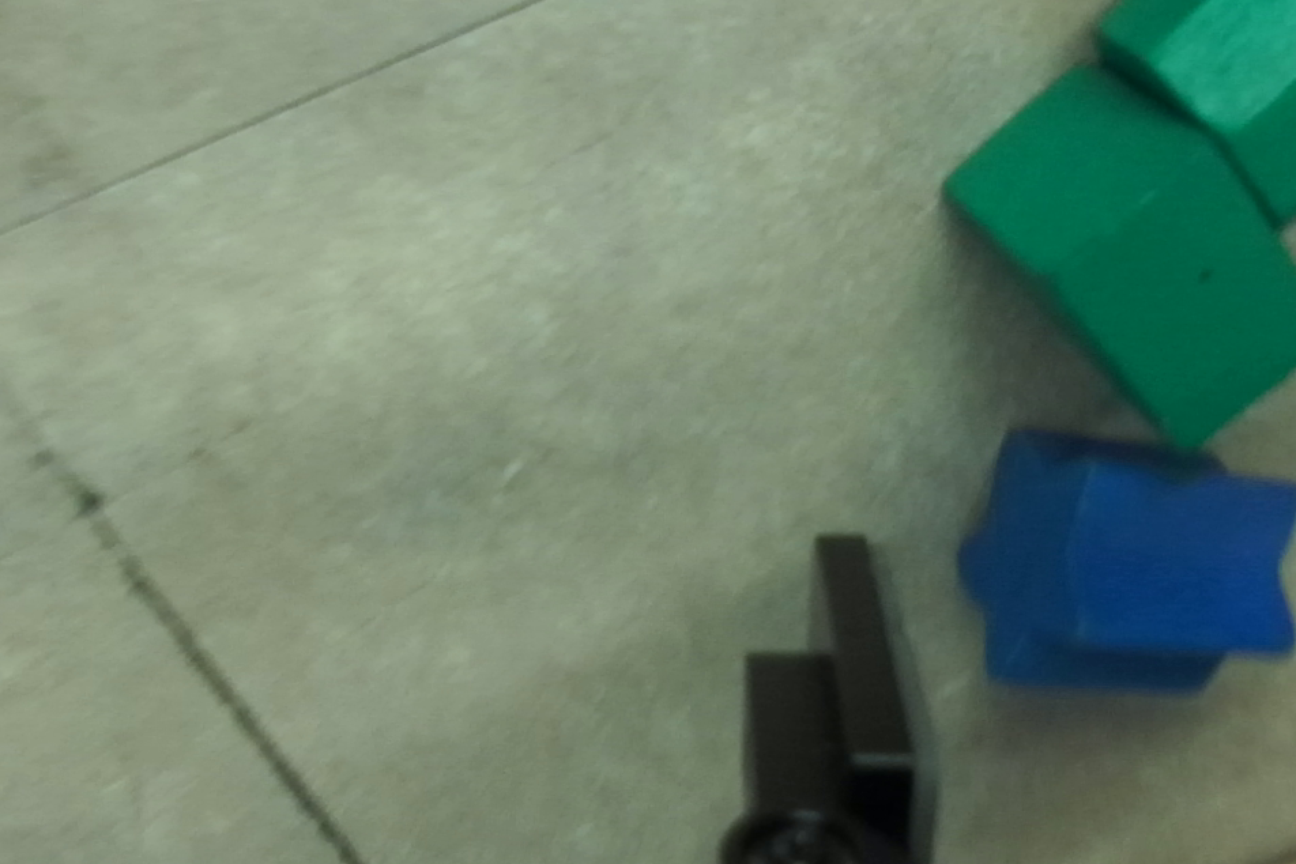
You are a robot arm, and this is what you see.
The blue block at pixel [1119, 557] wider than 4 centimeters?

Yes

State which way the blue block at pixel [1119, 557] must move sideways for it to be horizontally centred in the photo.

left

